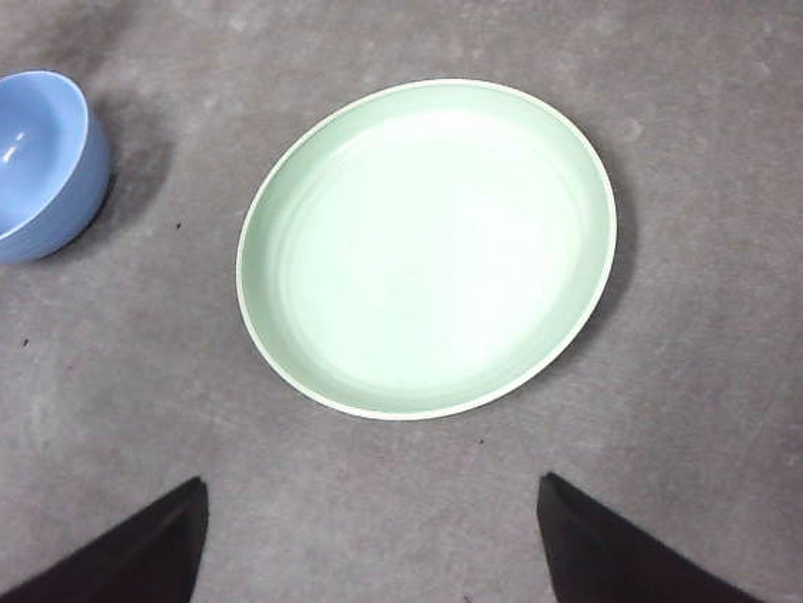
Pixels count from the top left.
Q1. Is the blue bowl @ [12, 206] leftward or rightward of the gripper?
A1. Left.

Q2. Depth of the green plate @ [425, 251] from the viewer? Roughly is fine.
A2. Around 35cm.

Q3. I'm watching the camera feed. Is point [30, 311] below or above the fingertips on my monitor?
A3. Above.

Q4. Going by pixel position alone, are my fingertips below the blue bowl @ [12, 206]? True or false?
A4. True.

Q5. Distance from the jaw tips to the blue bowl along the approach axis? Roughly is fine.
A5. Around 35cm.

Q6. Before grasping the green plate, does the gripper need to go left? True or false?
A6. False.

